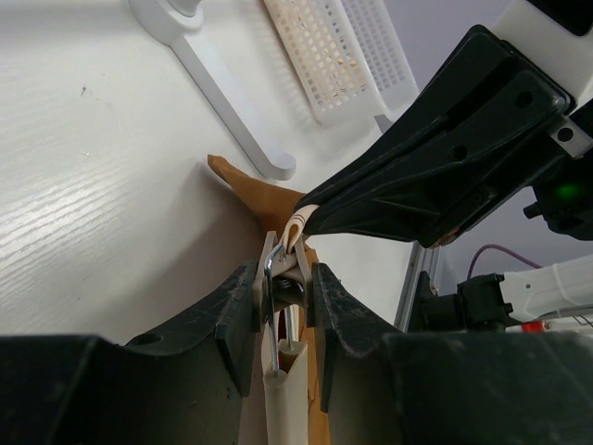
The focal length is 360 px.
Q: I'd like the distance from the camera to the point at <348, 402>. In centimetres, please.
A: 5.9 cm
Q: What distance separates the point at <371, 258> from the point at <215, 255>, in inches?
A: 11.7 in
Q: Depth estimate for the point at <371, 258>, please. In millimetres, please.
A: 535 mm
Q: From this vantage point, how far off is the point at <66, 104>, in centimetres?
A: 22.9 cm
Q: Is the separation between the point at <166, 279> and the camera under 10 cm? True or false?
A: false
